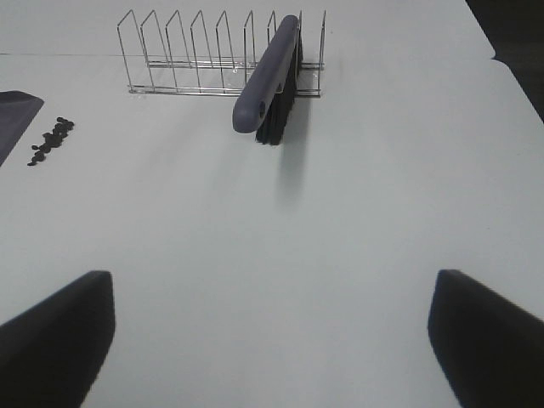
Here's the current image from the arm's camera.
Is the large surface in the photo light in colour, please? Yes, the large surface is a pale, whitish colour.
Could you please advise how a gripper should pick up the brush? Close the gripper gently around the sides of its handle, avoiding the bristles, and lift it clear of the wires.
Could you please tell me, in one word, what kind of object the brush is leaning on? Rack
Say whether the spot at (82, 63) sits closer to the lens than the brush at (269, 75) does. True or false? False.
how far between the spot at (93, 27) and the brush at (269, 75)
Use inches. 21.2 inches.
